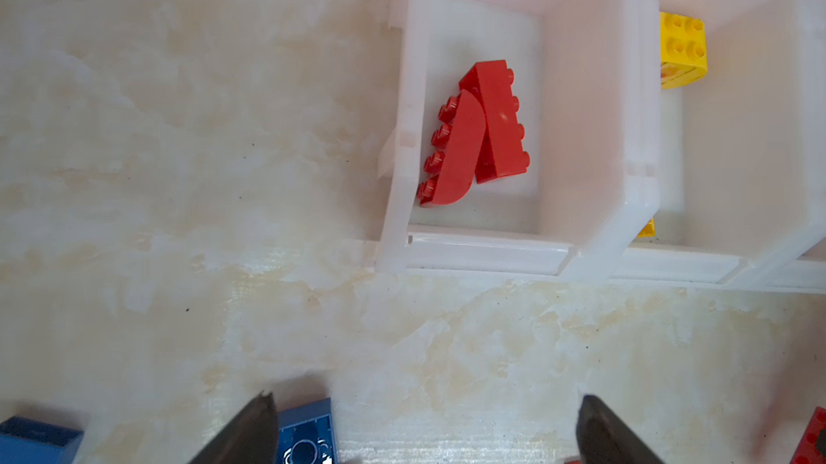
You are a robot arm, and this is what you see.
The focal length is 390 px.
- With view-space z negative in front of the camera, would the yellow brick @ 682,31 or the blue brick @ 21,463 have a z of smaller magnitude? Select the yellow brick @ 682,31 or the blue brick @ 21,463.
A. the yellow brick B. the blue brick
- B
- If a scanner read this picture from top to bottom, which of the blue brick @ 21,463 or the yellow brick @ 682,31 would get scanned first?
A. the blue brick B. the yellow brick
- B
- If the yellow brick @ 682,31 and the blue brick @ 21,463 are sorted by x with reverse=False, which ends up last, the yellow brick @ 682,31 or the blue brick @ 21,463?
A. the yellow brick B. the blue brick
- A
- Would 'it's to the left of the blue brick @ 21,463' be a correct hint for locating the yellow brick @ 682,31 in this photo?
A. yes B. no
- B
- Which of the yellow brick @ 682,31 or the blue brick @ 21,463 would a ball rolled straight from the camera at constant speed hit first, if aimed at each in turn?
A. the blue brick B. the yellow brick
- A
